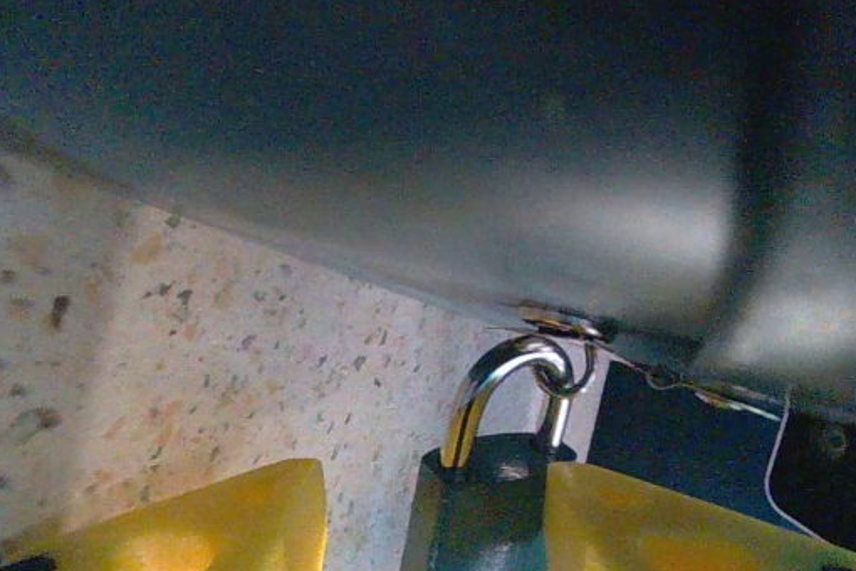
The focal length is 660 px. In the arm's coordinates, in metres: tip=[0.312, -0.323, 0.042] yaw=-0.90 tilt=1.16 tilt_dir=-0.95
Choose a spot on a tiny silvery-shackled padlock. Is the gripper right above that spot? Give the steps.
Tiny silvery-shackled padlock: pixel (475, 565)
Going straight down, the gripper lands at: (433, 492)
Offset right in the picture ≈ -0.001 m
Offset up in the picture ≈ -0.011 m
Picture right, in the arm's axes = (cos(yaw), sin(yaw)) = (cos(-0.90), sin(-0.90)) = (0.622, -0.783)
Picture up, in the arm's axes = (-sin(yaw), cos(yaw)) = (0.783, 0.622)
Move = offset right × picture right + offset up × picture up = -0.001 × (0.622, -0.783) + (-0.011) × (0.783, 0.622) = (-0.009, -0.006) m
Target = tip + move = (0.312, -0.323) + (-0.009, -0.006) = (0.303, -0.329) m
Distance to move = √((-0.009)² + (-0.006)²) = 0.011 m
Lined up (within 0.02 m)? 0.011 < 0.02, so yes
